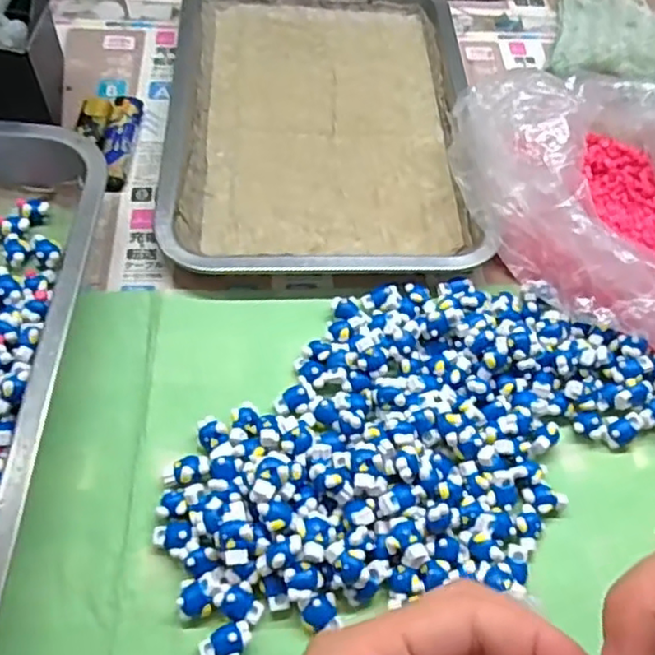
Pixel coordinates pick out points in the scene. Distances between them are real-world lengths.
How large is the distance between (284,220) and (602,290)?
0.656 ft

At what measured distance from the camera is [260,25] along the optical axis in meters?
0.536

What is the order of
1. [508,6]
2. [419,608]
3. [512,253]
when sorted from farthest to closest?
[508,6], [512,253], [419,608]

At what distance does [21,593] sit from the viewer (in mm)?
290

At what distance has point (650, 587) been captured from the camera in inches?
6.08

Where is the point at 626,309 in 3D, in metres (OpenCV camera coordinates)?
(0.166, -0.010, 0.352)

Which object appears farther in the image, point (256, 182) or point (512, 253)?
point (256, 182)

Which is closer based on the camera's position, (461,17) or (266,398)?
(266,398)

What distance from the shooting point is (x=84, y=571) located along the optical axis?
0.975 ft

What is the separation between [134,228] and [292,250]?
0.100m

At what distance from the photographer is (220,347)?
1.216 ft

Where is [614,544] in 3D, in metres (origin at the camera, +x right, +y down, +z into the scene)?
(0.143, 0.108, 0.314)

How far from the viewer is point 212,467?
317mm

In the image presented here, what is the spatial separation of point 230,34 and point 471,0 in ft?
0.728

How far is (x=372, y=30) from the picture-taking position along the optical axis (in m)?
0.542

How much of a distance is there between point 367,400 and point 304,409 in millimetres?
34

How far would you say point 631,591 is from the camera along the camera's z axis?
156 mm

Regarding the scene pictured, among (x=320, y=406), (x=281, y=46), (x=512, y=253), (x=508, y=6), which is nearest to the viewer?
(x=320, y=406)

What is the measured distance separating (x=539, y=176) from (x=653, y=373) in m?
0.127

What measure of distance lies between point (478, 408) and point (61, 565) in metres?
0.213

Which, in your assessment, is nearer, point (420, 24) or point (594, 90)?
point (594, 90)

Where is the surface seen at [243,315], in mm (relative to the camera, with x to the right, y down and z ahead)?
(-49, -7, 382)

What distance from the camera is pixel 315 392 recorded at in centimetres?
34.5
